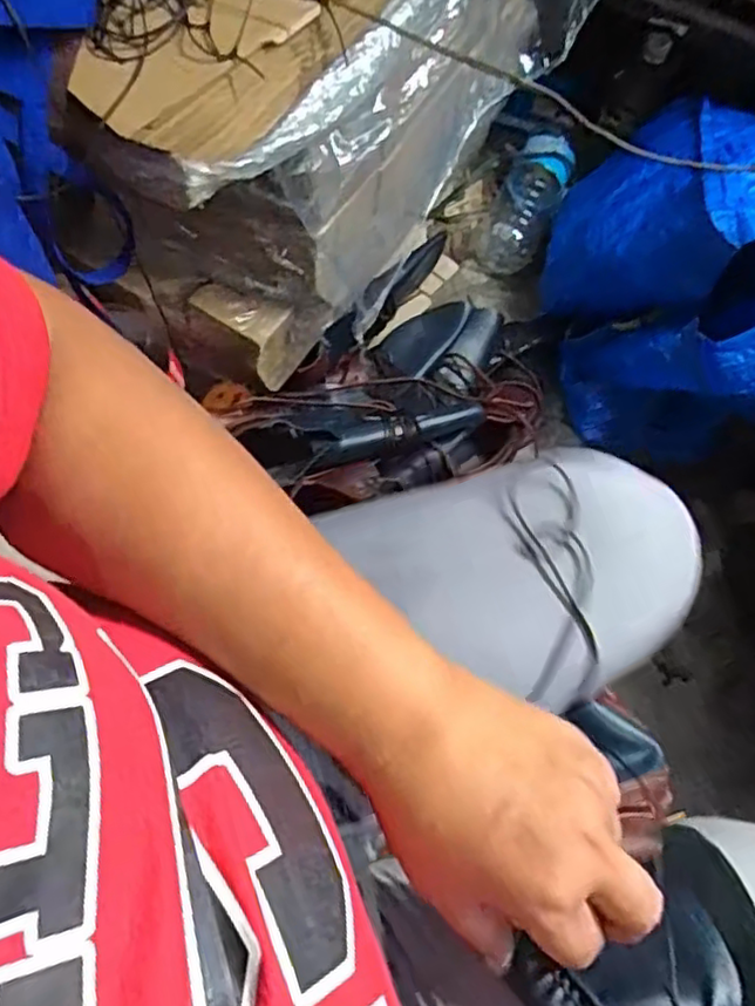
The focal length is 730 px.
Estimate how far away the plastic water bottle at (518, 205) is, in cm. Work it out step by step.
Edge pixels: (561, 134), (493, 276)
Real size ≈ 20.7 cm
Size in pixels = √((561 − 493)² + (276 − 134)²) = 157 px
Distance from the camera = focal length × real size ÷ size in pixels = 730 × 20.7 ÷ 157 = 96.2 cm
